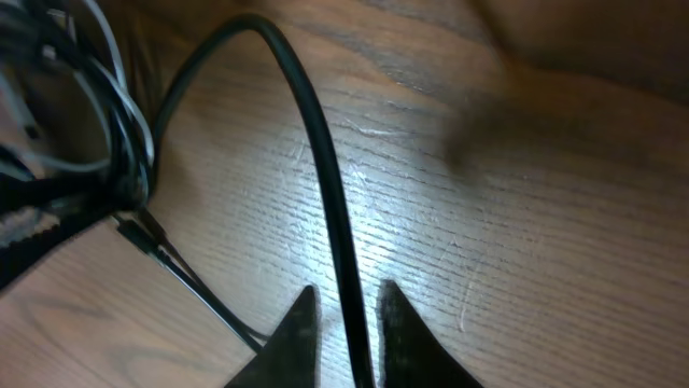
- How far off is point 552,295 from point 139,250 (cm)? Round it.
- ~20 cm
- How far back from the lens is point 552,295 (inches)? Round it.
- It's 5 in away.
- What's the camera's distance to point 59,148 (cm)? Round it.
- Its depth is about 19 cm.
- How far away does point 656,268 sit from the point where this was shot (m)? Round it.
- I'd say 0.11 m.
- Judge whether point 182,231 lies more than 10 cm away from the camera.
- Yep.
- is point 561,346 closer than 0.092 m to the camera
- Nope.
